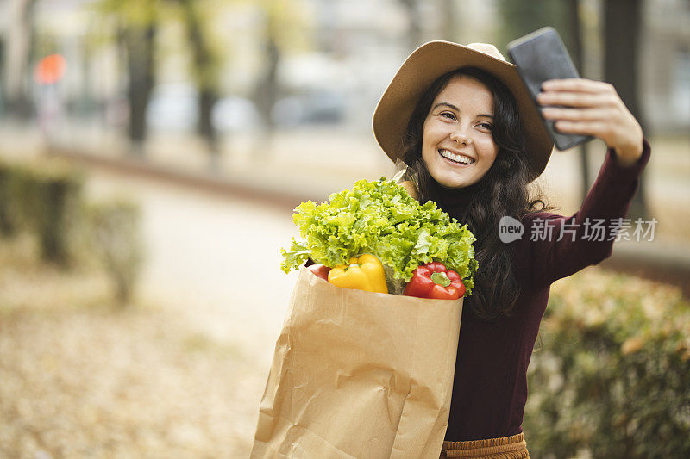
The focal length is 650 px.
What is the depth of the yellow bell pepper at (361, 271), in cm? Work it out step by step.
Edge pixels: (327, 275), (386, 283)
Actual size ≈ 17.7 cm
Size in pixels = √((386 - 327)² + (283 - 275)²) = 60 px
Distance from the camera = focal length × actual size / size in pixels = 650 × 17.7 / 60 = 191.8 cm
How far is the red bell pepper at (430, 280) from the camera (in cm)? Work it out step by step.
Edge pixels: (406, 284), (465, 289)
Actual size ≈ 17.4 cm
Size in pixels = √((465 - 406)² + (289 - 284)²) = 59 px
Distance from the camera = focal length × actual size / size in pixels = 650 × 17.4 / 59 = 191.7 cm
